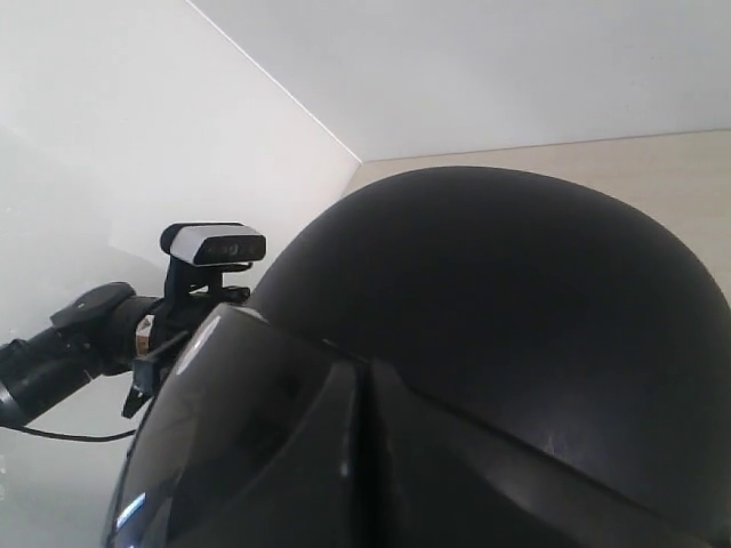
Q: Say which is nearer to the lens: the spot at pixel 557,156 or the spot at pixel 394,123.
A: The spot at pixel 557,156
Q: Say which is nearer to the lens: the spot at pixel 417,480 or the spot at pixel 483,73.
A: The spot at pixel 417,480
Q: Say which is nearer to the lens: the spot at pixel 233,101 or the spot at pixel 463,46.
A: The spot at pixel 463,46
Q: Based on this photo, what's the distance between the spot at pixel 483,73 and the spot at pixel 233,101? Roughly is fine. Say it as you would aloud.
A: Four hundred thirty-five millimetres
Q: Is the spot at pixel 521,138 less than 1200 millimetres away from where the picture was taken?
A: Yes
